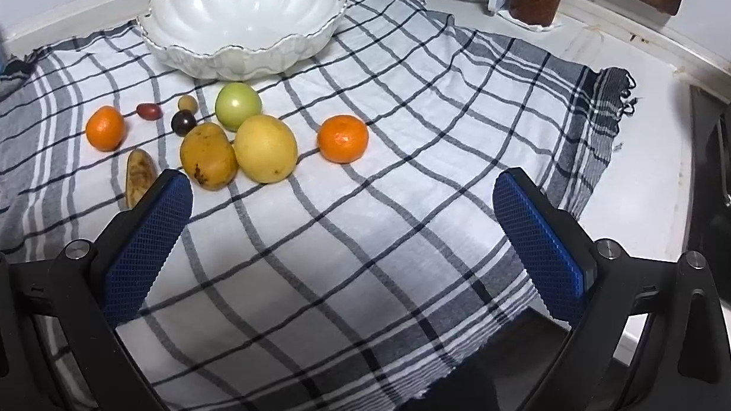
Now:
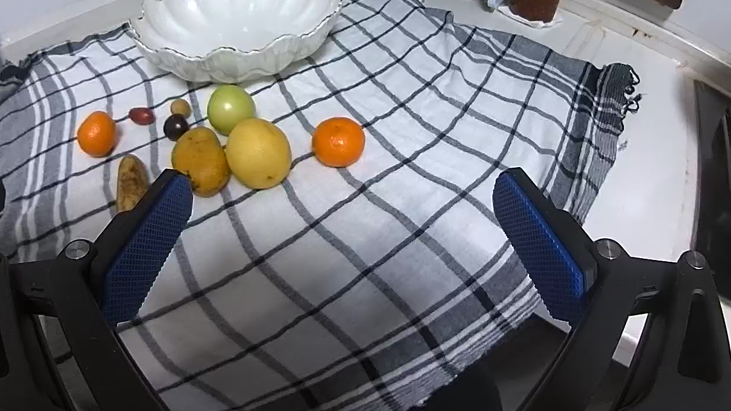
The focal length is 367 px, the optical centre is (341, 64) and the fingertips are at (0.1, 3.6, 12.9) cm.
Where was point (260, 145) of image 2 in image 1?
[268, 140]
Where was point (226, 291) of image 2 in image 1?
[233, 281]
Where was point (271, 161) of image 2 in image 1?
[278, 156]
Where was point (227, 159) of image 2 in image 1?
[234, 154]
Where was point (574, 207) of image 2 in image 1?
[569, 205]
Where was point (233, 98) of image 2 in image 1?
[240, 94]
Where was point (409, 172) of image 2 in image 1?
[410, 169]
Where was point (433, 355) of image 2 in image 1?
[433, 347]
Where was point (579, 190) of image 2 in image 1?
[574, 189]
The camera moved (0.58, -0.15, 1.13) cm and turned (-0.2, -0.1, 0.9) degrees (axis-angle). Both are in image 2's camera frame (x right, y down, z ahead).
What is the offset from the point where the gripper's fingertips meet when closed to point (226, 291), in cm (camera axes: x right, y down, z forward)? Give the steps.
Match in image 1: (233, 281)
Lens distortion: too large to triangulate
Depth: about 21.1 cm
Right of the camera: about -8.1 cm
Down from the camera: about 15.9 cm
Offset = (right, down, depth) - fingertips = (-8.1, 15.9, 21.1) - (0.1, 3.6, 12.9) = (-8.2, 12.3, 8.2) cm
Between the fingers? no
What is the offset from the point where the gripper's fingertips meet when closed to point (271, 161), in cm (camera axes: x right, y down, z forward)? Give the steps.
Match in image 1: (278, 156)
Lens distortion: small
Corrected for the turn = (278, 156) rotated by (0.2, 0.1, -0.9) degrees = (280, 156)
Parallax in x = 280 - 271 = 9 px, too small to triangulate
Depth: about 27.4 cm
Right of the camera: about -5.5 cm
Down from the camera: about 7.6 cm
Offset = (right, down, depth) - fingertips = (-5.5, 7.6, 27.4) - (0.1, 3.6, 12.9) = (-5.6, 4.0, 14.5) cm
Between the fingers? no
